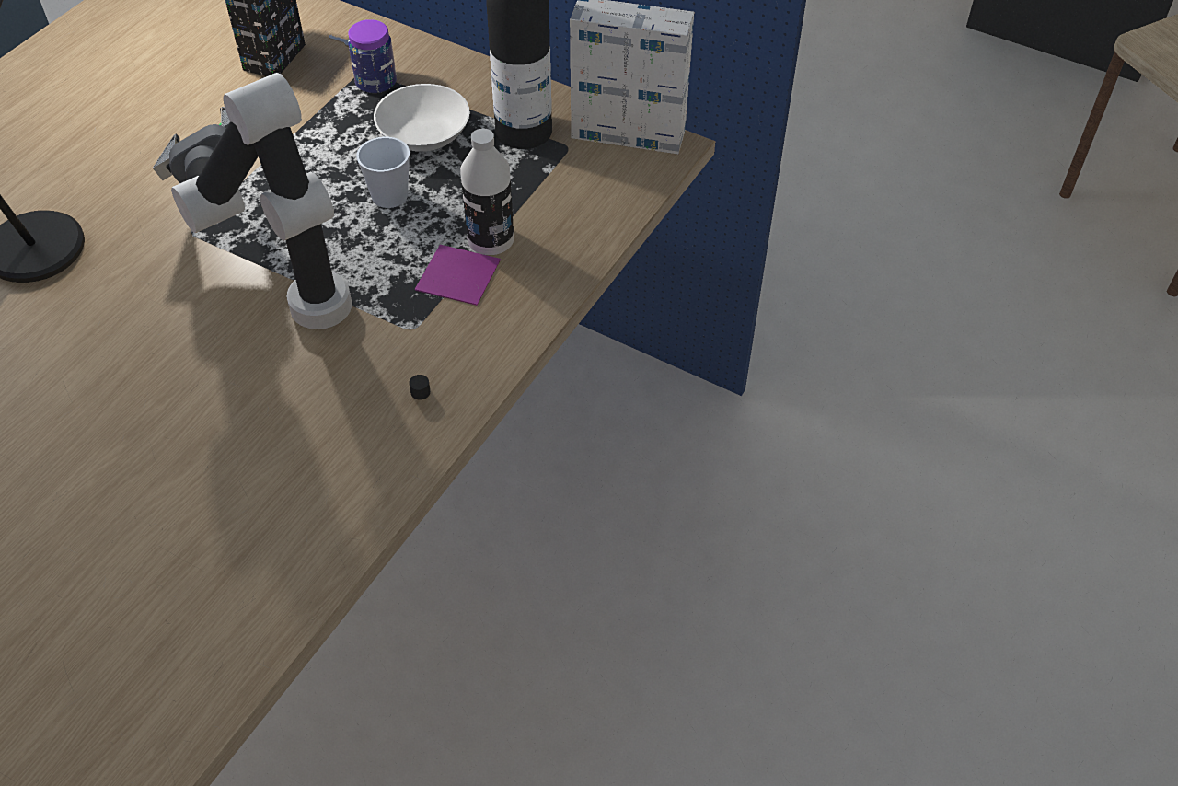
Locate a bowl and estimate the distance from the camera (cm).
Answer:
(422,116), 197.7 cm

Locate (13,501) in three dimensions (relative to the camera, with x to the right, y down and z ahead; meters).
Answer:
(-0.694, 0.130, 1.532)

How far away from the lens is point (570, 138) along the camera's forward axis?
195.2cm

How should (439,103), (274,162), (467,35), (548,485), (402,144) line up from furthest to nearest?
(548,485), (467,35), (439,103), (402,144), (274,162)

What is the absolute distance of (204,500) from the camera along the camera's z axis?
5.031 feet

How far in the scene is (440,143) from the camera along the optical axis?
188.8 centimetres

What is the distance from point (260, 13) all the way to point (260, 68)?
11.2 cm

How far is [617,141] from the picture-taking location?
1936 mm

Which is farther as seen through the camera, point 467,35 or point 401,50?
point 467,35

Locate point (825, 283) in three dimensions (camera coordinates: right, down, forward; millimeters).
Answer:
(562, -259, 3013)

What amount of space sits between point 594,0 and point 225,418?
0.782m

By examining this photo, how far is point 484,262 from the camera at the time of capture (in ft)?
5.842

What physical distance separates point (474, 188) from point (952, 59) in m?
2.292

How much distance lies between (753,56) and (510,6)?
0.551 m

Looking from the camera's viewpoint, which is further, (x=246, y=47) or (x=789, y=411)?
(x=789, y=411)

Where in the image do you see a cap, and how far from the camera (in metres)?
(420, 387), 1.617 metres

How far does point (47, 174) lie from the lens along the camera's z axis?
1.898 metres

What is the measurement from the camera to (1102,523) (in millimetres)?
2593

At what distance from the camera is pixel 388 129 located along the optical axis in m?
1.941
